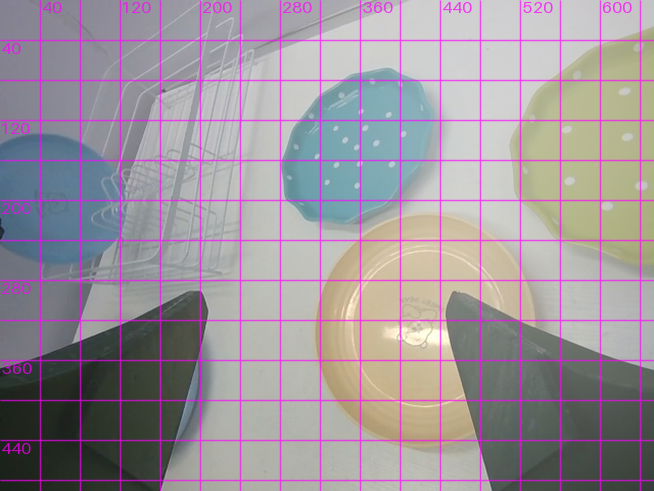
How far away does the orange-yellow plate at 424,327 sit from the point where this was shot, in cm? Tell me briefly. Estimated at 35.7 cm.
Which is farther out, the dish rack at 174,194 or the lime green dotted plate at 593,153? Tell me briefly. I'd go with the dish rack.
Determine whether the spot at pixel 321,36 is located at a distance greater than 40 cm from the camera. Yes
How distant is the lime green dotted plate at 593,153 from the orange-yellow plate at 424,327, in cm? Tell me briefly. approx 19.8 cm
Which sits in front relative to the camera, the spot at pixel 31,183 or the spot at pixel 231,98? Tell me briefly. The spot at pixel 31,183 is in front.
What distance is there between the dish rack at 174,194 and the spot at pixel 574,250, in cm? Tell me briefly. Around 40.1 cm, point to point.
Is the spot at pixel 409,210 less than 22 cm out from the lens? No
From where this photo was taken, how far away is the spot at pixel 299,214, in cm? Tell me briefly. About 49.5 cm.
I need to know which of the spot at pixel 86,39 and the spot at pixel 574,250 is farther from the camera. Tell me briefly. Farther: the spot at pixel 86,39
